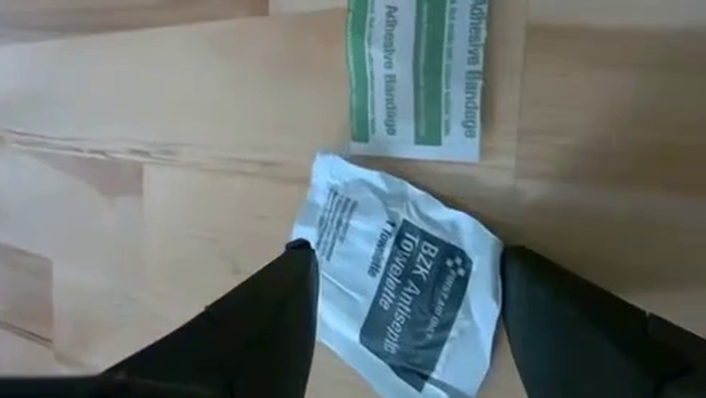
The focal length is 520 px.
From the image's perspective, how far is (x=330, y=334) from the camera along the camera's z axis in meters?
0.121

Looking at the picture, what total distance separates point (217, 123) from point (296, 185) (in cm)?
3.1

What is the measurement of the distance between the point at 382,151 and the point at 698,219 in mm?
58

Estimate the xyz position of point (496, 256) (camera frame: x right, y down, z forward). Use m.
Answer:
(0.027, 0.011, 0.096)

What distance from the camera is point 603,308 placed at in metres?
0.074

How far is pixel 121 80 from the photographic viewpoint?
162mm

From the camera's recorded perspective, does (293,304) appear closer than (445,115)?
Yes

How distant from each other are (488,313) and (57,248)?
0.542ft

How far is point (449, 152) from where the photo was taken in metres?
0.101

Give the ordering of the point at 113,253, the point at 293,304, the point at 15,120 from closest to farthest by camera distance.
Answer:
the point at 293,304
the point at 113,253
the point at 15,120

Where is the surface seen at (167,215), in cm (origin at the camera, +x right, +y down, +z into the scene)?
(-5.4, 0.5, 15.6)

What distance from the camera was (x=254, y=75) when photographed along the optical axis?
0.129 meters

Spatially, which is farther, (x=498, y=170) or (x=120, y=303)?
(x=120, y=303)

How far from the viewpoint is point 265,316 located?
0.073 metres

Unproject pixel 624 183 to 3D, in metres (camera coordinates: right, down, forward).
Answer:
(0.045, -0.003, 0.084)

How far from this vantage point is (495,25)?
0.093m

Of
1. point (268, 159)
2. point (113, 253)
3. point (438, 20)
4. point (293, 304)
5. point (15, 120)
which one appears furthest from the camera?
point (15, 120)

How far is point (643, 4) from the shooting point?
7.9 cm

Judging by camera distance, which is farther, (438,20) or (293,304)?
(438,20)

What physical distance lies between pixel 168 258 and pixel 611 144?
0.124 metres

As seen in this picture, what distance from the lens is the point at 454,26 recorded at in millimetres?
97

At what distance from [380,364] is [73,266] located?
130 millimetres

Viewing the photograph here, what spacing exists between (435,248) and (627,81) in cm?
4.5
